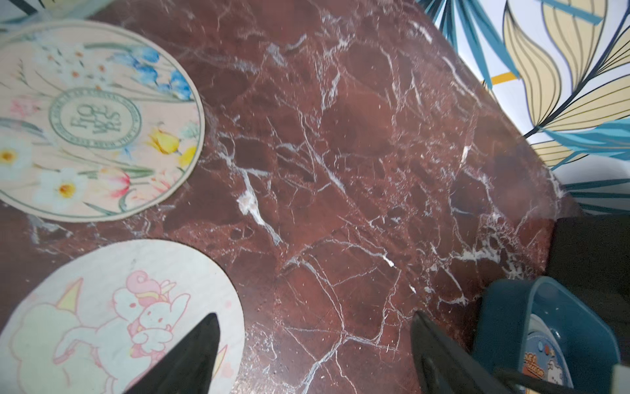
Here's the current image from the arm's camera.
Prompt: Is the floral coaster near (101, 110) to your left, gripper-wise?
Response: Yep.

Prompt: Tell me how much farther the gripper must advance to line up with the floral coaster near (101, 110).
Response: 15.5 centimetres.

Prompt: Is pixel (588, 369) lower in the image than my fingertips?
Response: Yep.

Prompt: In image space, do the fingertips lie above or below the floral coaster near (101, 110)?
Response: Below.

